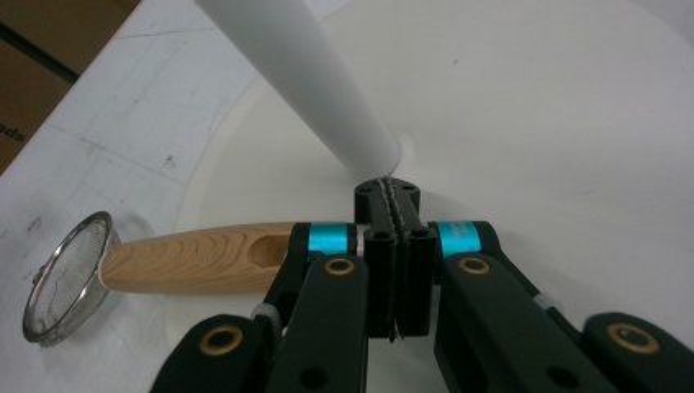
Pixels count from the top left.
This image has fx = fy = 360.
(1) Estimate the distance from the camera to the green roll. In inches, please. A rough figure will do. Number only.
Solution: green roll not found
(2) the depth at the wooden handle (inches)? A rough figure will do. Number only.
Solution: 4
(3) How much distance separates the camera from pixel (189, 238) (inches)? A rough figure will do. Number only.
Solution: 5
